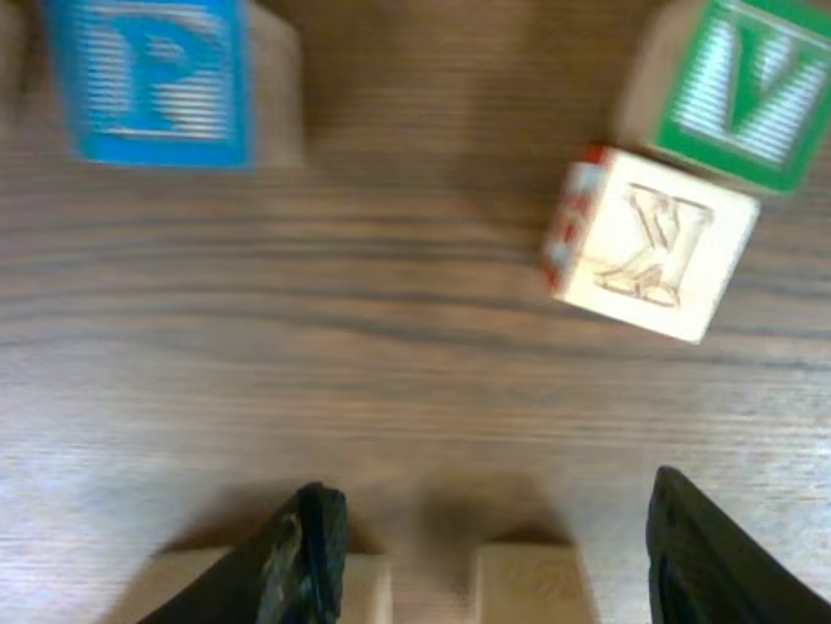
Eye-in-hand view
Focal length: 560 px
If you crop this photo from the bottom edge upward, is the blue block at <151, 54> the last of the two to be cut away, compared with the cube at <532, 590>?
Yes
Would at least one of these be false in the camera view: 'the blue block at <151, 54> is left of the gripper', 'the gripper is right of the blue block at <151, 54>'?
No
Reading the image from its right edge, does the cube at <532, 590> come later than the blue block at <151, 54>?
No
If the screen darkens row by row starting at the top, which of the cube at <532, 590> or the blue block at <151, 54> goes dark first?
The blue block
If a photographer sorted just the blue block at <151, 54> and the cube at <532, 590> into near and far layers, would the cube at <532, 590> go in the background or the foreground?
The background
